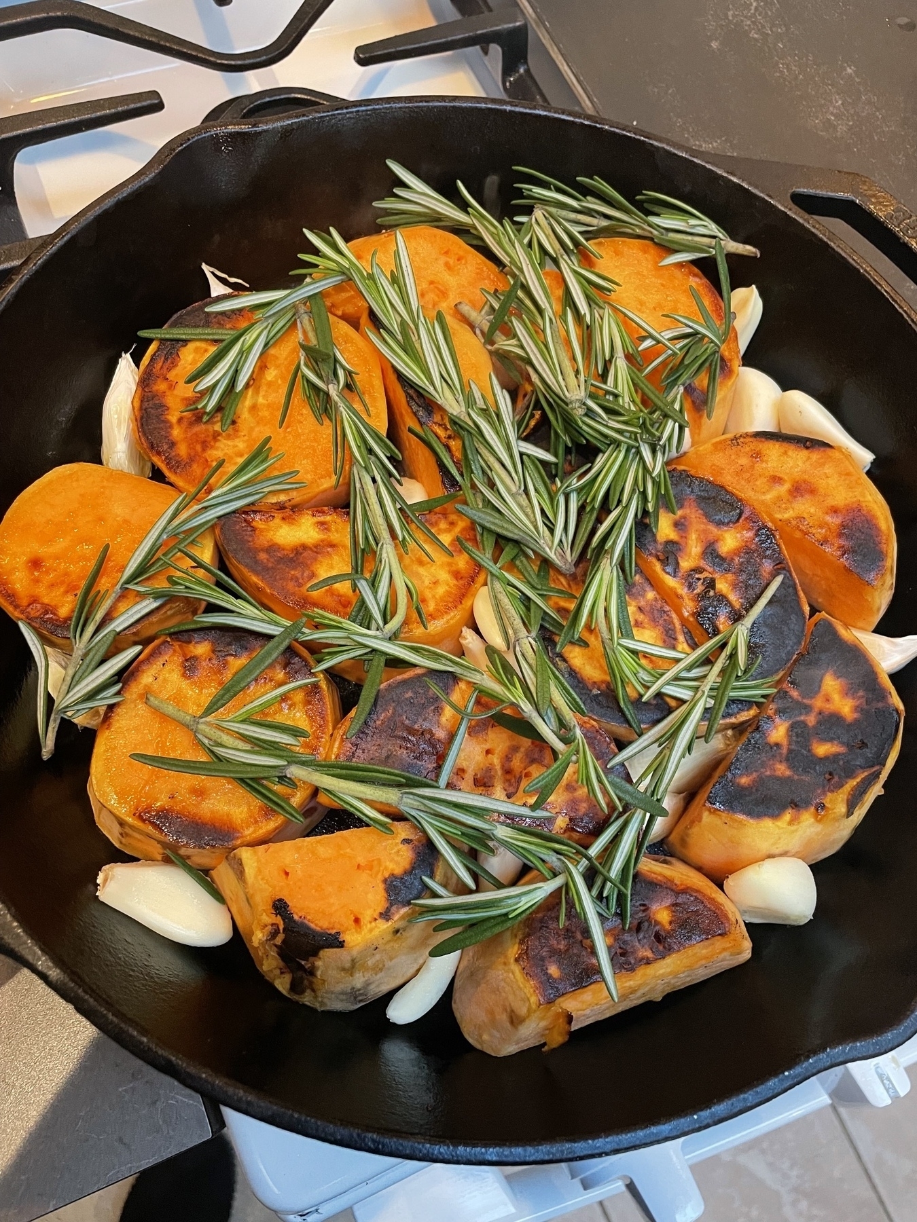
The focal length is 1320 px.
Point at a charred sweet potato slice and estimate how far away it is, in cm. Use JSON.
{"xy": [568, 971], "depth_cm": 32.4}
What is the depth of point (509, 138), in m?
0.418
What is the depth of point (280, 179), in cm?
41.3
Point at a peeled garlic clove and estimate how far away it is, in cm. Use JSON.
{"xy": [165, 902], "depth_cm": 33.8}
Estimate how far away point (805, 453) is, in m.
0.380
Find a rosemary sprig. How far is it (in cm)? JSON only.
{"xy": [137, 577], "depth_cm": 34.5}
